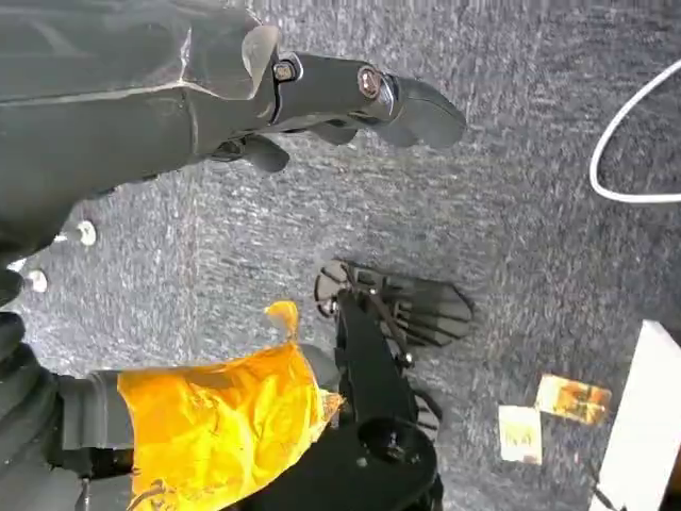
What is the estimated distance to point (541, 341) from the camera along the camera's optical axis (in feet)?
2.053

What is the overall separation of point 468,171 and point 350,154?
173 millimetres

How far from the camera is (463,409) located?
2.273 feet

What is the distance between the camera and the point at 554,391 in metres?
0.631

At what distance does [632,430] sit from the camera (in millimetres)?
550

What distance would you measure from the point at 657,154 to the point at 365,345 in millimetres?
411

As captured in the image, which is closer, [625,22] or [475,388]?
[625,22]

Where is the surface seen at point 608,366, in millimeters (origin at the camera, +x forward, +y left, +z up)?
(597, -356, -148)

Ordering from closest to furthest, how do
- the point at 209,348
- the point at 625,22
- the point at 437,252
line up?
the point at 625,22 → the point at 437,252 → the point at 209,348

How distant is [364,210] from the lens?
0.689 metres

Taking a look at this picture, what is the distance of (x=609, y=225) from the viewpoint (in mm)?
563

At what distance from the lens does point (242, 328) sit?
0.828 metres

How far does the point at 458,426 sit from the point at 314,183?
437mm

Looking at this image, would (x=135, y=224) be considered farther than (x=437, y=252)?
Yes

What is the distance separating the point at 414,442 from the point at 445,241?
14.83 inches

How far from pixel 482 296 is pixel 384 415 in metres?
0.344

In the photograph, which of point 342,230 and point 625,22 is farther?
point 342,230

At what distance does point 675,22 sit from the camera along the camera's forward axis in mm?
500

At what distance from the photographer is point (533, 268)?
0.610 meters

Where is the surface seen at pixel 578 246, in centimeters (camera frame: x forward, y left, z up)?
(58.2, -30.6, 1.2)

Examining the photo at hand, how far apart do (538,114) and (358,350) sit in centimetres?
37.7

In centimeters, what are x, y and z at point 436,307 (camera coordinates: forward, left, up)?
(66.3, -14.0, -7.5)

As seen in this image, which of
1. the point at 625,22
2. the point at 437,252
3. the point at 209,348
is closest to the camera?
the point at 625,22
